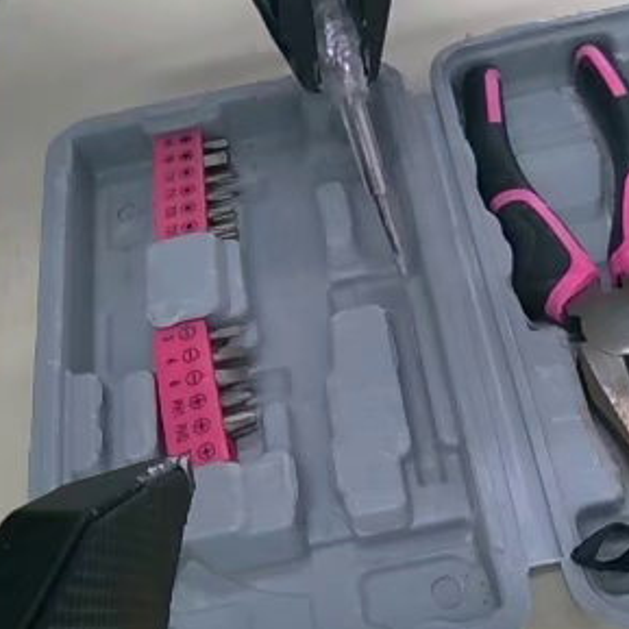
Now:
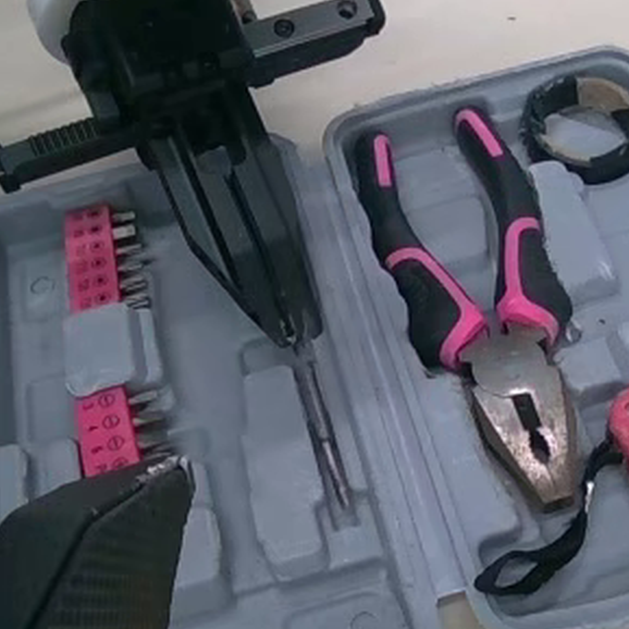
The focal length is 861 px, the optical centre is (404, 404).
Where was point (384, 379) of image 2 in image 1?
[483, 329]
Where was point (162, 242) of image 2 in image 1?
[254, 172]
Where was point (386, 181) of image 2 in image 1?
[496, 118]
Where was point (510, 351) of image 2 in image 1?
[624, 306]
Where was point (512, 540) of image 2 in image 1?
[614, 512]
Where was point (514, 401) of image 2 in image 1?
[626, 361]
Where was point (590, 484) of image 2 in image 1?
out of view
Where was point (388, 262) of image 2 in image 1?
[494, 203]
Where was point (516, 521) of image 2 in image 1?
[620, 491]
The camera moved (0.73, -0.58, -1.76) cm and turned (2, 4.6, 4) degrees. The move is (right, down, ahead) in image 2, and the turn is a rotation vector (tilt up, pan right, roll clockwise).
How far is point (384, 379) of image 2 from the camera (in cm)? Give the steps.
Match in image 1: (483, 329)
Lens distortion: small
With the camera's turn undone = (483, 329) rotated by (-2, -4.6, -4) degrees = (409, 357)
Parallax in x = 409 − 384 = 25 px
Pixels from centre = 409 − 404 = 5 px
Depth = (focal length × move right − pixels from centre × move ahead) ÷ parallax = (861 × 0.73 − 5 × (-1.76)) ÷ 25 = (628.53 − (-8.8)) ÷ 25 = 637.33 ÷ 25 = 25.5 cm
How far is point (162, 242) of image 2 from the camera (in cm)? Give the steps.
Match in image 1: (254, 172)
Lens distortion: small
With the camera's turn undone = (254, 172) rotated by (-2, -4.6, -4) degrees = (168, 214)
Parallax in y = 214 − 242 = -28 px
Pixels from centre = 214 − 404 = -190 px
Depth = (focal length × move down − pixels from centre × move ahead) ÷ parallax = (861 × (-0.58) − (-190) × (-1.76)) ÷ (-28) = (-499.38 − 334.4) ÷ (-28) = -833.78 ÷ (-28) = 29.8 cm
